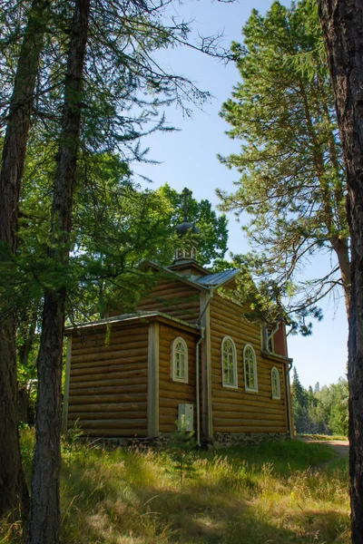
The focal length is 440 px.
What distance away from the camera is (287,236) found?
36.3 feet

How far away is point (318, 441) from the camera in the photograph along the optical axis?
24.3 m

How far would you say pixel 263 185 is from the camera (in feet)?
38.4

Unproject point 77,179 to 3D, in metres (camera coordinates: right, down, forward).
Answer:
(-1.41, -1.25, 5.91)

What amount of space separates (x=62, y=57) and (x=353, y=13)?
4.69 m

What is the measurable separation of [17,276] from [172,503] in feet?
14.0

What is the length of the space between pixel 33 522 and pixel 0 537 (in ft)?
1.67

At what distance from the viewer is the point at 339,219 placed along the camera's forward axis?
9789 millimetres

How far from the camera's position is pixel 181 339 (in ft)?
44.8

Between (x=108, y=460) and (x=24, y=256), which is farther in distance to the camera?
(x=108, y=460)

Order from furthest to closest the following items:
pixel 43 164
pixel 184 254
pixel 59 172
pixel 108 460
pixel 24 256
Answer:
pixel 184 254 > pixel 108 460 > pixel 43 164 > pixel 59 172 > pixel 24 256

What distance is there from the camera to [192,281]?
1539 centimetres

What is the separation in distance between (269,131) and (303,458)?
34.6ft

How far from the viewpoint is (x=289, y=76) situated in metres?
11.2

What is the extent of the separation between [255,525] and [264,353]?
528 inches

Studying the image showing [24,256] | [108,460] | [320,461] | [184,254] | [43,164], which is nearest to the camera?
[24,256]

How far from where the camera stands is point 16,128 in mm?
6406

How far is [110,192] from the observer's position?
19.8ft

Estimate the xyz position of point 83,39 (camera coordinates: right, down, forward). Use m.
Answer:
(-1.23, -2.94, 5.49)

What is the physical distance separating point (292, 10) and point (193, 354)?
33.9 ft

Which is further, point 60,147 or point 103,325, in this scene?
point 103,325

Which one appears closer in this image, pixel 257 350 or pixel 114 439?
pixel 114 439

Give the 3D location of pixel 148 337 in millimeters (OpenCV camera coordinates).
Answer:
(-957, 1901, 12578)
